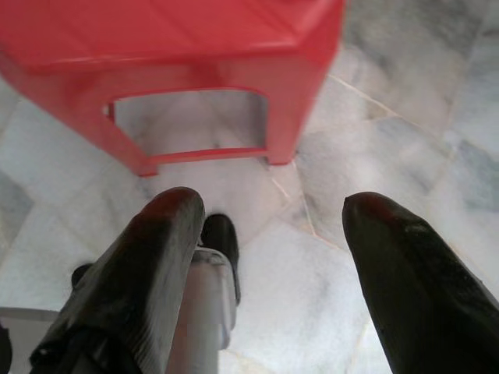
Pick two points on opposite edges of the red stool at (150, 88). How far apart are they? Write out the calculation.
Real span ≈ 25.3 cm
Endpoints: (15, 88), (319, 88)
Span in the image = 319 − 15 = 304 px
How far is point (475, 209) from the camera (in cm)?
65.8
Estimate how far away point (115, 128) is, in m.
0.360
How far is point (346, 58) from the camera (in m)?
0.659
